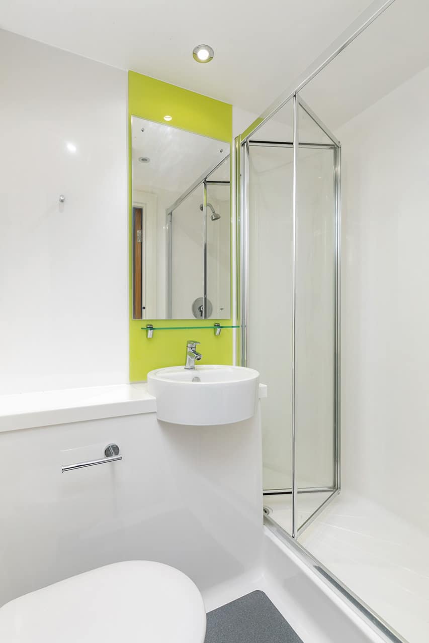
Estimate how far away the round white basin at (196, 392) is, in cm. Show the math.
Edge pixels: (147, 390), (258, 390)
Actual size ≈ 39.2 cm
Apparent size = 258 − 147 = 111 px
Focal length ≈ 340 px
Distance from the camera = focal length × actual size / apparent size = 340 × 39.2 / 111 = 120.1 cm
